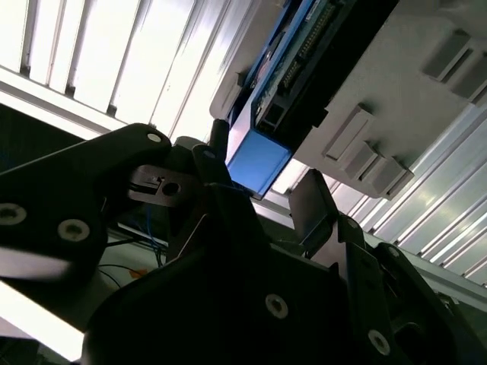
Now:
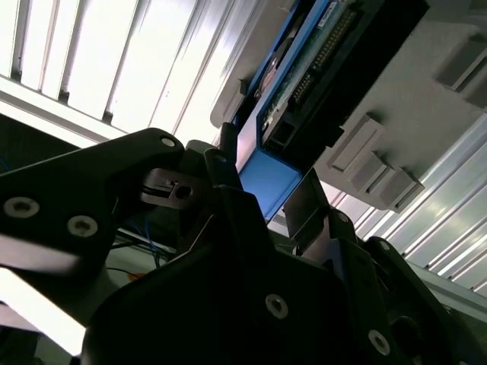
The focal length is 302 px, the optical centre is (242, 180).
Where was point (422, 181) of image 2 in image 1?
[413, 170]
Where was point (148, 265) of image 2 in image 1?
[149, 261]
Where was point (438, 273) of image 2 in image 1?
[430, 260]
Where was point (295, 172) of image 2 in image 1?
[285, 150]
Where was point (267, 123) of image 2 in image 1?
[260, 107]
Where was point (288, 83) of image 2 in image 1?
[279, 71]
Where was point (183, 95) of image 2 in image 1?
[184, 88]
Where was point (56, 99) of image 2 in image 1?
[63, 93]
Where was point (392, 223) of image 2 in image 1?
[385, 211]
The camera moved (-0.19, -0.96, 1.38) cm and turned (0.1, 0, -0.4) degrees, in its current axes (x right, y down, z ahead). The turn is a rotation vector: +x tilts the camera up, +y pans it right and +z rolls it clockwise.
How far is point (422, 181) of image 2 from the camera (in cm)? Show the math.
Match in image 1: (413, 170)
Lens distortion: small
Without the rotation = (413, 170) rotated by (-0.1, 0, 0.4) degrees = (413, 172)
Shift in x = 413 - 422 = -9 px, too small to triangulate
Depth by eye ≈ 30.2 cm
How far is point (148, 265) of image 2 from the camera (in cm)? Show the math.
Match in image 1: (149, 261)
Lens distortion: small
Without the rotation = (149, 261) rotated by (-0.1, 0, 0.4) degrees = (148, 261)
Shift in y = 261 - 265 = -4 px, too small to triangulate
Depth by eye ≈ 132.8 cm
